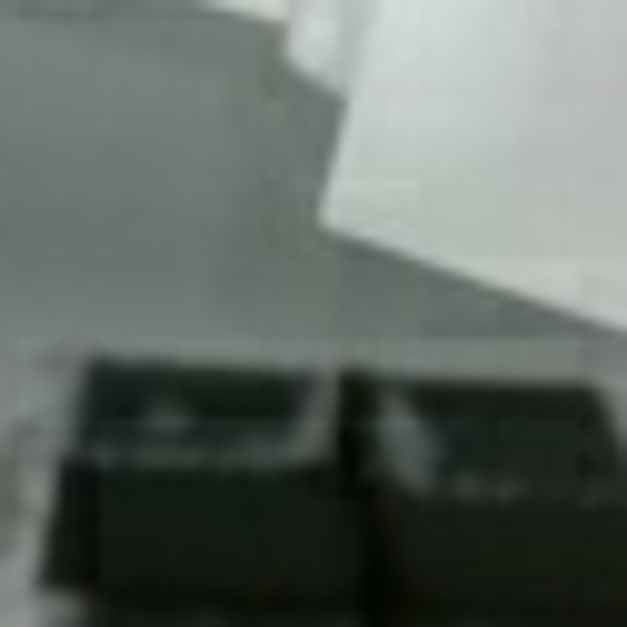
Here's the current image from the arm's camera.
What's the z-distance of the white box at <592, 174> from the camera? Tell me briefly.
The white box at <592, 174> is at a depth of 4.6 inches.

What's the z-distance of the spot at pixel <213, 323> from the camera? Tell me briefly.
The spot at pixel <213, 323> is at a depth of 6.1 inches.

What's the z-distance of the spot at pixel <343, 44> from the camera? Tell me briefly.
The spot at pixel <343, 44> is at a depth of 5.0 inches.

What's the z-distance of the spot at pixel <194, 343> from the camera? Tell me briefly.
The spot at pixel <194, 343> is at a depth of 6.1 inches.

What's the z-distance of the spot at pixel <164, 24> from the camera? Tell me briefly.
The spot at pixel <164, 24> is at a depth of 5.5 inches.

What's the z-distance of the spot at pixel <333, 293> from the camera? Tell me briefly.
The spot at pixel <333, 293> is at a depth of 6.0 inches.

